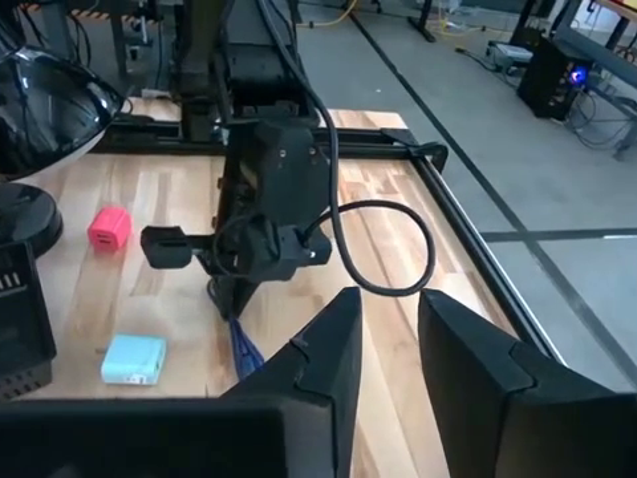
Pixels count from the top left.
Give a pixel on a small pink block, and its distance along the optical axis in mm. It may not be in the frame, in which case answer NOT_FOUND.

(109, 229), 502 mm

